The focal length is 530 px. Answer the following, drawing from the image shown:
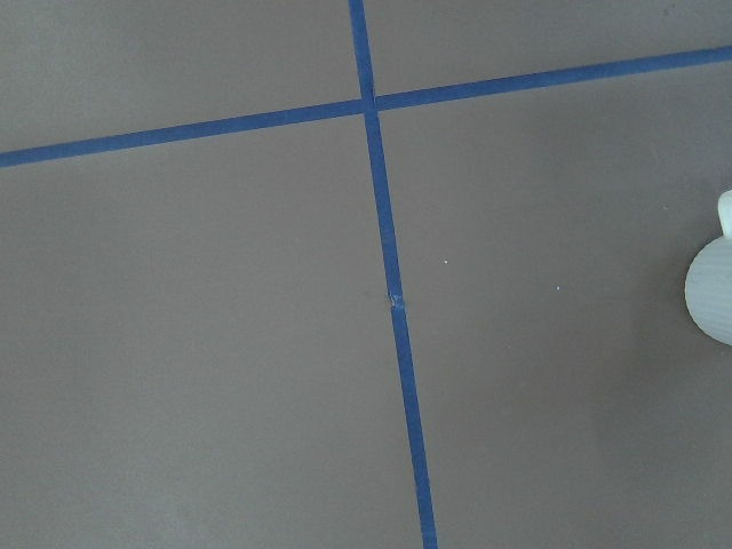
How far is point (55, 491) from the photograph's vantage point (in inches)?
14.86

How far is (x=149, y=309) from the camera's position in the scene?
0.371 meters

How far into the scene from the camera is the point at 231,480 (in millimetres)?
375

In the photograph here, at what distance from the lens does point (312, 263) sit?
36.7 centimetres

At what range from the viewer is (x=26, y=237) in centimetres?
37.0

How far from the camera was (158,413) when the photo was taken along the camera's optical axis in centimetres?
37.4

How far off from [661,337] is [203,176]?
334mm

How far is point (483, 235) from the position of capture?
364 millimetres

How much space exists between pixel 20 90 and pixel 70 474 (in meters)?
0.271

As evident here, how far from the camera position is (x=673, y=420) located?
1.205 feet

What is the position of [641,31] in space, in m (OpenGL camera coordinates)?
(0.184, 0.165, -0.355)

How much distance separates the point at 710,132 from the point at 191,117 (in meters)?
0.353

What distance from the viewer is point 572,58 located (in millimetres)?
357

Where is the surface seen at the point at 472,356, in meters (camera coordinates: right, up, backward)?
(0.074, -0.054, -0.368)

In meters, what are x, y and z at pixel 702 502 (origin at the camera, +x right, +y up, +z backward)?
(0.235, -0.157, -0.369)

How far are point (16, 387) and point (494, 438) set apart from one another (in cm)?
33.8

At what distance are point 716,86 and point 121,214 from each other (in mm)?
414

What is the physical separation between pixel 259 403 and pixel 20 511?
191mm
